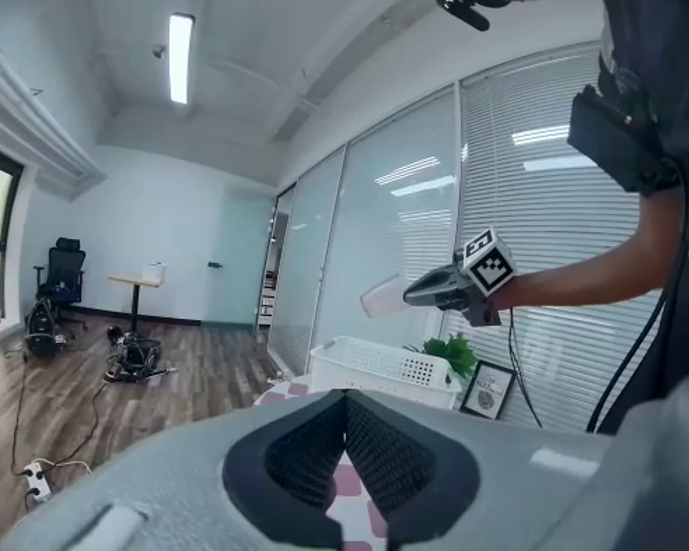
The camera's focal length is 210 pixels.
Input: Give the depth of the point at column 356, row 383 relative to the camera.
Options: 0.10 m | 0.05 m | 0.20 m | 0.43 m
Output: 0.43 m
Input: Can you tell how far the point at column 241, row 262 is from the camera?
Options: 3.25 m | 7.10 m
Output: 3.25 m
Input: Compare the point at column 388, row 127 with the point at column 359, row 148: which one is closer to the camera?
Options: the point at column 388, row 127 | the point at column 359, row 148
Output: the point at column 388, row 127
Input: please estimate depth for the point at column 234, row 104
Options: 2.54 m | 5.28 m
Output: 2.54 m
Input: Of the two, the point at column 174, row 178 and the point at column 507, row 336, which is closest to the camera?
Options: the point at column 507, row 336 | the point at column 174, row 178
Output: the point at column 507, row 336
